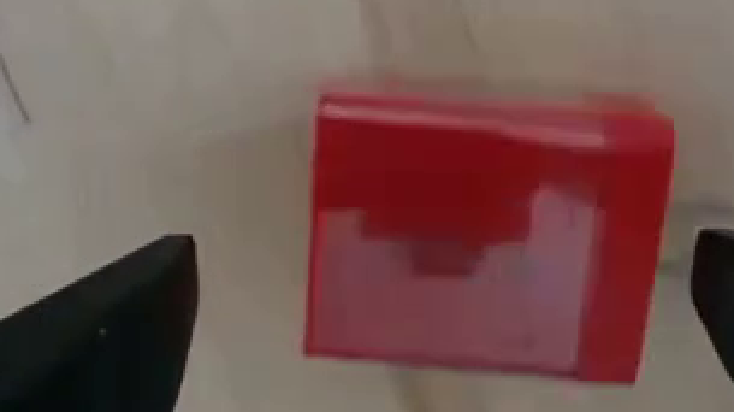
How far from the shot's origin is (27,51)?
5.72 inches

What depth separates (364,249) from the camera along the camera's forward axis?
12.5 cm

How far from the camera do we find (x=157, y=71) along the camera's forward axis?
145mm

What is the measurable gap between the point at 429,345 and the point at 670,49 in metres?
0.068

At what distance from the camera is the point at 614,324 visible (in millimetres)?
126

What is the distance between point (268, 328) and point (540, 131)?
72 mm

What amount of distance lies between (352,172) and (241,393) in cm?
6.6

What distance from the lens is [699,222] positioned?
0.486 ft

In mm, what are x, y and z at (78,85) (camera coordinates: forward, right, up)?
(147, -54, 23)

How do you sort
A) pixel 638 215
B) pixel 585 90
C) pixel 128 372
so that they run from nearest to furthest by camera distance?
pixel 128 372 → pixel 638 215 → pixel 585 90

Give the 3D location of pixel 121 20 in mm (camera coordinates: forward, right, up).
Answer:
(142, -45, 34)

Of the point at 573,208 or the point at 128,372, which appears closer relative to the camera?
the point at 128,372

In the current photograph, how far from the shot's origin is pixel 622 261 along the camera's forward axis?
0.123 meters

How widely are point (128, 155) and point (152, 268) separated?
6.1 cm

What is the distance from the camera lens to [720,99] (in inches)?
5.54

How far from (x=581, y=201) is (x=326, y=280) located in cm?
4.2

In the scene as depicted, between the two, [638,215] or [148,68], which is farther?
[148,68]

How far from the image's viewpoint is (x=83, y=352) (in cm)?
7.7

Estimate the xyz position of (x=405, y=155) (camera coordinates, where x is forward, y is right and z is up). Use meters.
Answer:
(0.120, 0.006, 0.008)

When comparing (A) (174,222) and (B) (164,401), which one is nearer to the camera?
(B) (164,401)

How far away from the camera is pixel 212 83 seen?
0.145m

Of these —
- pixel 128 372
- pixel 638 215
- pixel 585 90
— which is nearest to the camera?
pixel 128 372

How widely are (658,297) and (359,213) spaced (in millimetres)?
67
